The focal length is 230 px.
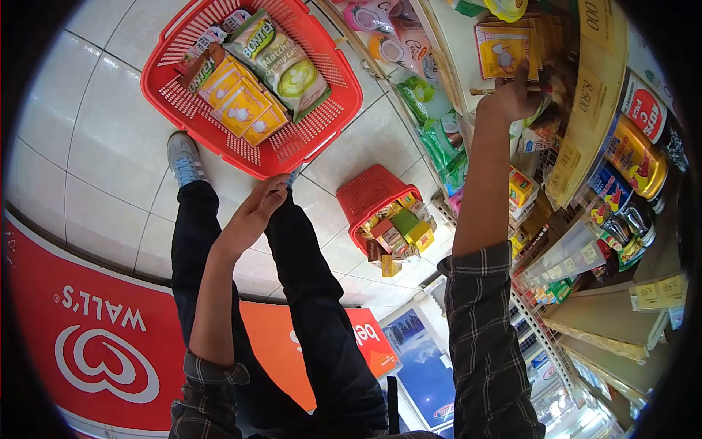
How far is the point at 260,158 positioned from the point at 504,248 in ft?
1.607

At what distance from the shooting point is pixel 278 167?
1.485 ft

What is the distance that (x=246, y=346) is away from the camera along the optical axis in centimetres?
38.2

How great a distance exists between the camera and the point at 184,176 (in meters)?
0.457

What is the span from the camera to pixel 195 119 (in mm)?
315

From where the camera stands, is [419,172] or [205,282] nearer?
[205,282]

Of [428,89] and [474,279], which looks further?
[428,89]

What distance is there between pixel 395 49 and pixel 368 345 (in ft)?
5.332

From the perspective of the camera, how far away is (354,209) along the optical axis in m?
0.756

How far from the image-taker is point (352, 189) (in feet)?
2.669

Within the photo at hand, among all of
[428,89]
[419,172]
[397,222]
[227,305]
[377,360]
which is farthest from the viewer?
[377,360]

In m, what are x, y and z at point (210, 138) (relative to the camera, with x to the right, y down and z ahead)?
(-0.259, -0.155, 0.335)

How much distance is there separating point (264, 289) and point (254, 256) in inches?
10.52

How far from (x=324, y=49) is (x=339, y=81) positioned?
0.279 feet

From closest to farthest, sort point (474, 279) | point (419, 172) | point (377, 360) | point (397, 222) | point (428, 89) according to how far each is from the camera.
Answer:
point (474, 279)
point (428, 89)
point (397, 222)
point (419, 172)
point (377, 360)

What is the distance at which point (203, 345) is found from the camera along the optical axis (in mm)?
217

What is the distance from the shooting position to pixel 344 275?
1.369 m

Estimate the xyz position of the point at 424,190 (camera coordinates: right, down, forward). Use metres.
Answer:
(0.377, -0.163, 1.098)

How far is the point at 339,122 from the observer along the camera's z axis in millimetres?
440

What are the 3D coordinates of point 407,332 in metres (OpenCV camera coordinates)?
(0.694, 1.357, 2.489)

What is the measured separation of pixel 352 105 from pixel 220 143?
0.903 ft

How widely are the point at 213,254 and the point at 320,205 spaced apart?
61.3cm
